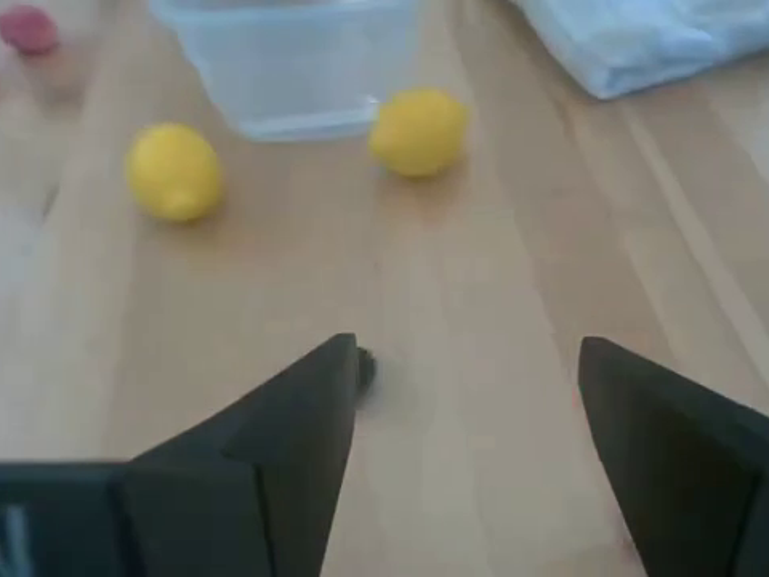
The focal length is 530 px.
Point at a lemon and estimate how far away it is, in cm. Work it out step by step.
Location: (173, 170)
Edges: (174, 124), (174, 220)
Size in the image = 220 - 124 = 96 px
True size ≈ 4.5 cm
Distance from the camera = focal length * true size / size in the image = 530 * 4.5 / 96 = 24.8 cm
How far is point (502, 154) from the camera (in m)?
0.289
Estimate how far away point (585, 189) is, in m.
0.274
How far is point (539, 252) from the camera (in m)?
0.252
